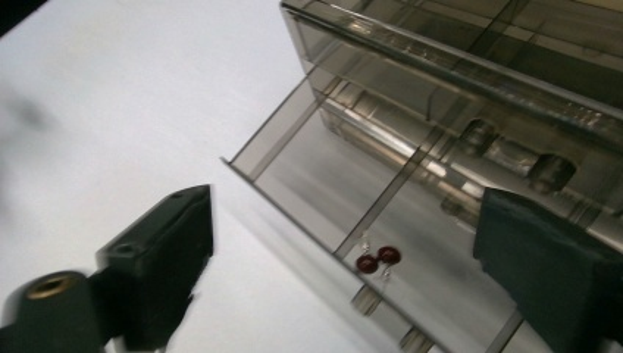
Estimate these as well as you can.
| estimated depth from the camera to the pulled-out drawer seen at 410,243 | 18.6 centimeters |
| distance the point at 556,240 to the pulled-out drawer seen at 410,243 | 12.7 centimeters |
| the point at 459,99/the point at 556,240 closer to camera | The point at 556,240 |
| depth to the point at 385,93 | 14.5 centimeters |
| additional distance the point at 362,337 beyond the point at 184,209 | 9.4 centimeters |
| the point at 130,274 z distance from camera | 6.1 centimeters |
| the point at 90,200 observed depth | 27.0 centimeters |
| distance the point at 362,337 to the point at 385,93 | 12.9 centimeters |
